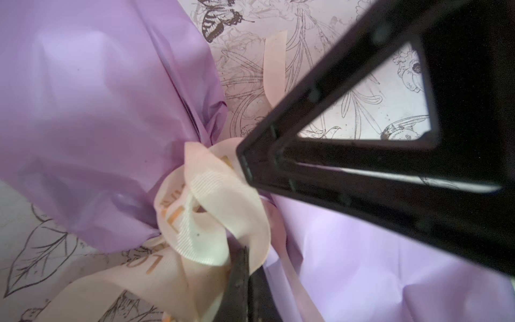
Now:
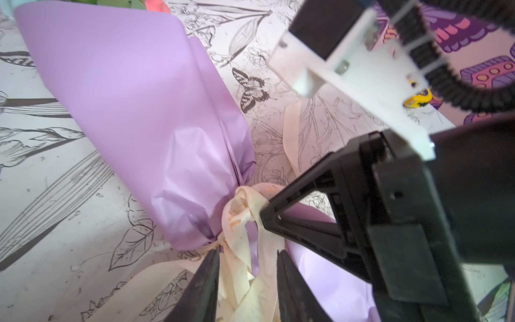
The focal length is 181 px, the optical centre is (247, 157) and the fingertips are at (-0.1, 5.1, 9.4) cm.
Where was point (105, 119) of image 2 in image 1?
out of view
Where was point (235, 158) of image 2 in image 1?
[187, 95]
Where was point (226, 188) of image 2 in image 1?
[178, 145]
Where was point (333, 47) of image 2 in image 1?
out of view
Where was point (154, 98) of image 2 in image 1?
out of view
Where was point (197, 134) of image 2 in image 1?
[101, 48]
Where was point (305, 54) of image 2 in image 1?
out of view
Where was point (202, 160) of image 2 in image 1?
[118, 97]
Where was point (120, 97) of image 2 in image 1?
out of view
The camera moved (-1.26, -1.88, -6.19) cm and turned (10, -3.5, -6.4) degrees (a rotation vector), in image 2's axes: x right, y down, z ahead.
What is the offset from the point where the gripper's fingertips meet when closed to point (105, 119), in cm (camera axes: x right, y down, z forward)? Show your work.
Same point in image 1: out of view, so can't triangulate
Depth by eye ≈ 13.6 cm
Right of the camera ≈ -10.6 cm
Down from the camera ≈ -2.7 cm
From the fingertips = (right, down, depth) - fingertips = (-10.6, -2.7, 13.6) - (-0.1, 5.1, 9.4) = (-10.5, -7.8, 4.2) cm
Is that point where the fingertips would close? no
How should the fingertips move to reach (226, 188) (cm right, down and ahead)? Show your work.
Same point in image 1: (178, 145)
Lens distortion: small
With the camera's turn undone = (178, 145) rotated by (-10, 3.5, 6.4) degrees = (190, 170)
Disparity in x = 190 - 226 = -36 px
Pixels from centre = 190 - 247 = -57 px
Depth = (focal length × move right - pixels from centre × move ahead) / disparity = (181 × (-1.26) - (-57) × (-6.19)) / (-36) = (-228.06 - 352.83) / (-36) = -580.89 / (-36) = 16.1 cm
Right of the camera ≈ -1.9 cm
Down from the camera ≈ 2.6 cm
From the fingertips = (right, down, depth) - fingertips = (-1.9, 2.6, 16.1) - (-0.1, 5.1, 9.4) = (-1.8, -2.5, 6.7) cm
Is that point where the fingertips would close? no
